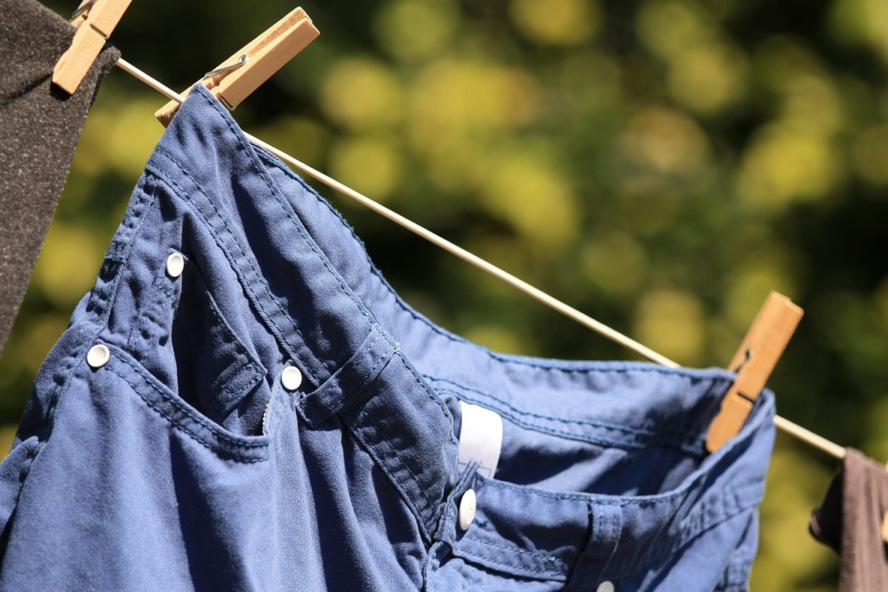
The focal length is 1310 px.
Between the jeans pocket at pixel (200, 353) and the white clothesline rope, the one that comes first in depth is the jeans pocket.
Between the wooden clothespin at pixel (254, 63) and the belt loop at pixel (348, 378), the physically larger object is the wooden clothespin.
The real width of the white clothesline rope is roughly 0.3 cm.
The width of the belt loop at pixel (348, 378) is 1.3 cm.
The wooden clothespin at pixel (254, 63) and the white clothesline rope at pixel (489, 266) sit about 14.0 cm from each other.
